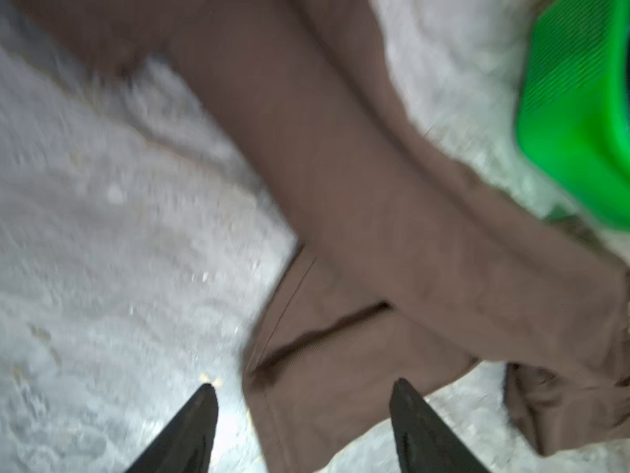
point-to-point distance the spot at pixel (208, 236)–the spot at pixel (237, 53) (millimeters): 121
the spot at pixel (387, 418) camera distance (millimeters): 240
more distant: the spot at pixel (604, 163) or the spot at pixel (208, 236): spot at pixel (604, 163)
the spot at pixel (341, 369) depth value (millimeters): 219
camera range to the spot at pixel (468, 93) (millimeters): 310
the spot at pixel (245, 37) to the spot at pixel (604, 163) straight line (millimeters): 377
